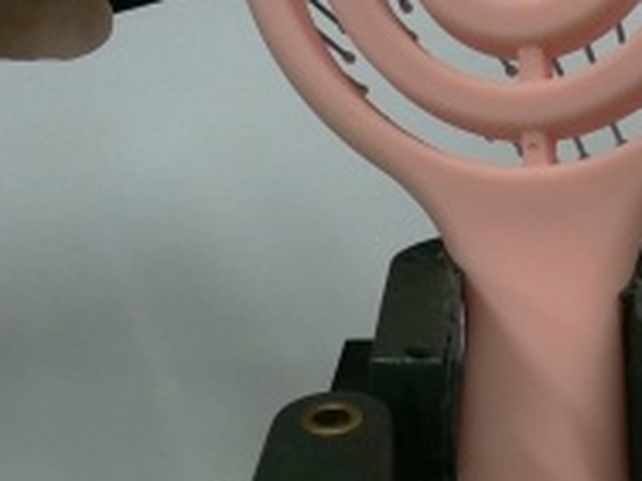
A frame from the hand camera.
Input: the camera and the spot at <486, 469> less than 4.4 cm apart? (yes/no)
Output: No.
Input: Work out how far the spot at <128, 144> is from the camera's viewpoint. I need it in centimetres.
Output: It's about 38.1 cm away.
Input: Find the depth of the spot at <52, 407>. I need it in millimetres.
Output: Estimated at 265 mm.
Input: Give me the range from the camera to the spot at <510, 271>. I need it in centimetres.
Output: It's 8.0 cm away.
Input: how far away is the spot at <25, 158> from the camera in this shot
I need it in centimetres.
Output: The depth is 38.7 cm.
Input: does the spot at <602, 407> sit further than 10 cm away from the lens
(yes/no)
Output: No.
